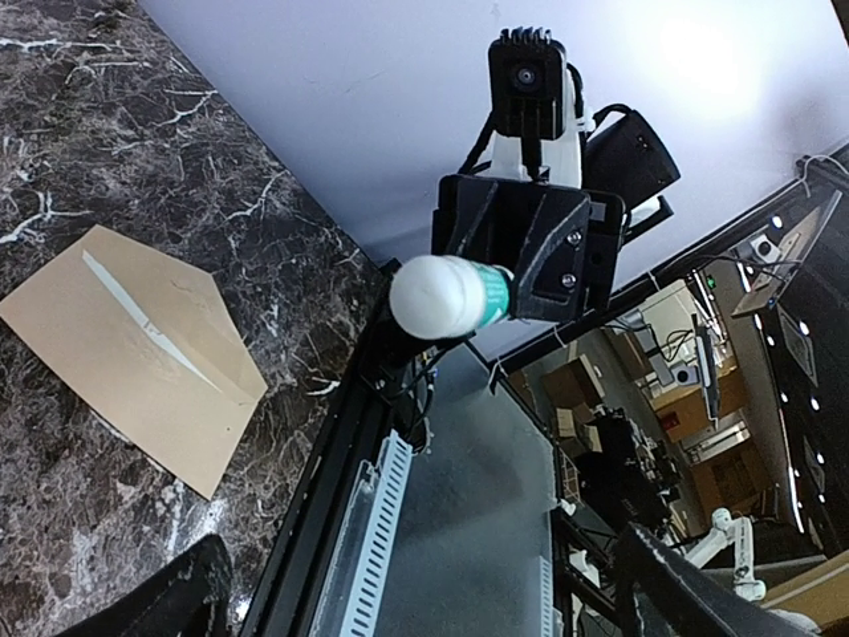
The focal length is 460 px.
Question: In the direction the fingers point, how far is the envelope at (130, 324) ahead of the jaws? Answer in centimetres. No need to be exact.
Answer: Something like 23 cm.

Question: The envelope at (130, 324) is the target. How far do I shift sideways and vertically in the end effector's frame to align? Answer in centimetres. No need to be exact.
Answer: Move 23 cm left and 5 cm down.

